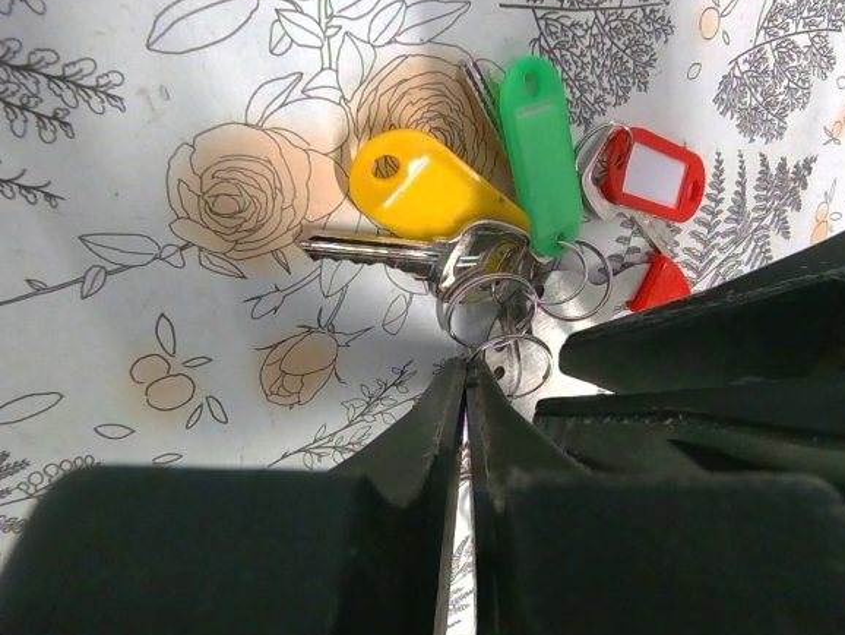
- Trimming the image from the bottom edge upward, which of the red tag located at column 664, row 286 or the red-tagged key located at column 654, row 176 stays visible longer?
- the red-tagged key
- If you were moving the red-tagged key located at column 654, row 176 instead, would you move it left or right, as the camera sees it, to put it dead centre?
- left
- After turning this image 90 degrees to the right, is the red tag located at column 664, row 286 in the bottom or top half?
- bottom
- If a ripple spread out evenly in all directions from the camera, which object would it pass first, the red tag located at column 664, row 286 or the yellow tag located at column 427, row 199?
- the yellow tag
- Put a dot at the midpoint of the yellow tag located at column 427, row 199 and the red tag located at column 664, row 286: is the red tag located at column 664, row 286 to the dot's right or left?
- right
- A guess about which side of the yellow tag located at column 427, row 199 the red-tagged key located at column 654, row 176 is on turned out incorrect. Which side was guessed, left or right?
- left
